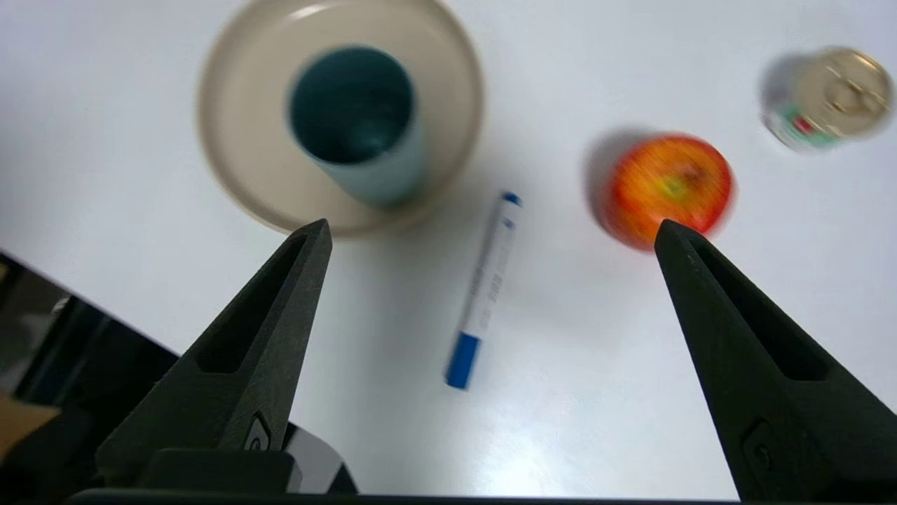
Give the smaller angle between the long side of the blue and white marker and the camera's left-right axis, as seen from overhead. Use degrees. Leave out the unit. 73
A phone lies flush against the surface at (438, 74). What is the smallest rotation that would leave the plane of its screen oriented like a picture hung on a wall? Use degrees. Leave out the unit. 75
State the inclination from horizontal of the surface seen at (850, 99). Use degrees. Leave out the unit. 2
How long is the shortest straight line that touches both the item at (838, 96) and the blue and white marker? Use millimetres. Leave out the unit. 208
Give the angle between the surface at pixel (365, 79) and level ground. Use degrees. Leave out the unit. 87
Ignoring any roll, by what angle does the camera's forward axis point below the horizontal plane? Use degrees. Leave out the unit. 81
